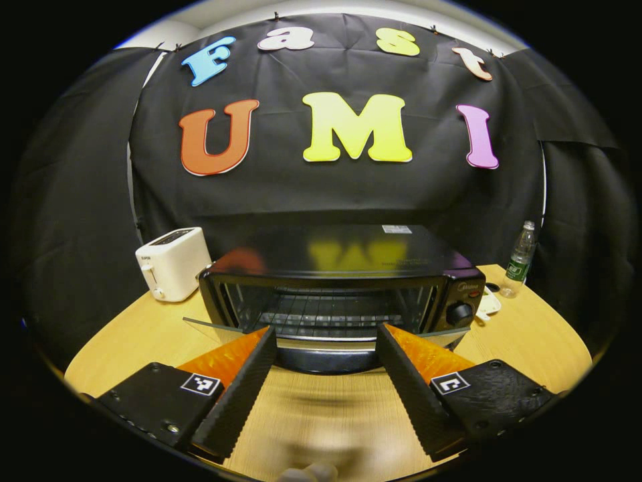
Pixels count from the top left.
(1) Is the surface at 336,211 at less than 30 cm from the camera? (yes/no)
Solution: No
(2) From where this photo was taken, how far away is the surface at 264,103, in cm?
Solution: 50.3 cm, roughly.
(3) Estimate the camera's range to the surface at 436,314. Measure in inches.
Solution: It's 7.7 in away.
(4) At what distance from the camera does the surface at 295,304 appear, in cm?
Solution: About 36.5 cm from the camera.
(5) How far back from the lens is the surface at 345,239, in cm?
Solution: That's 29.4 cm.
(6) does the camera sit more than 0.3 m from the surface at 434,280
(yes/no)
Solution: No
